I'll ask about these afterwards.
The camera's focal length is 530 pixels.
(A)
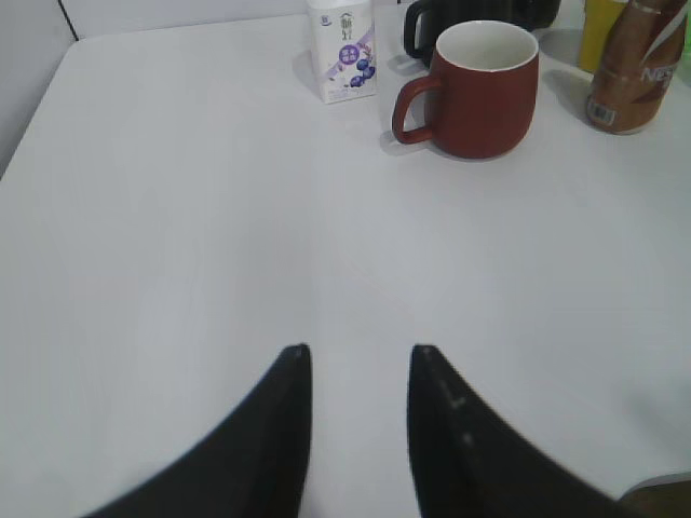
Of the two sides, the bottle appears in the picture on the right.
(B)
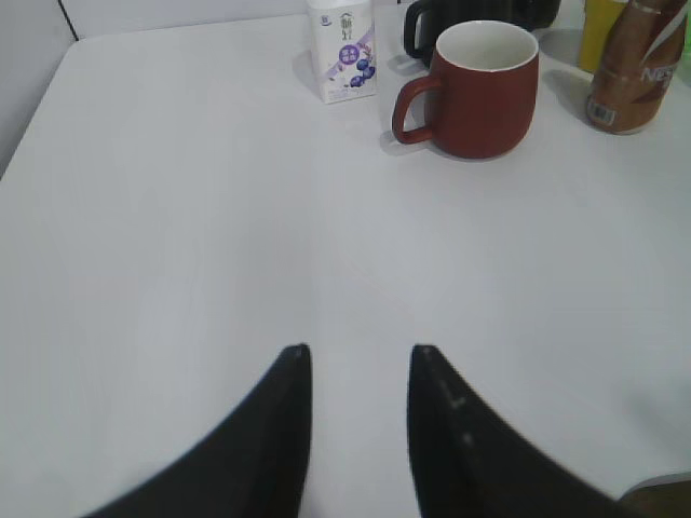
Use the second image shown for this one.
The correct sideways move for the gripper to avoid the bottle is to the left.
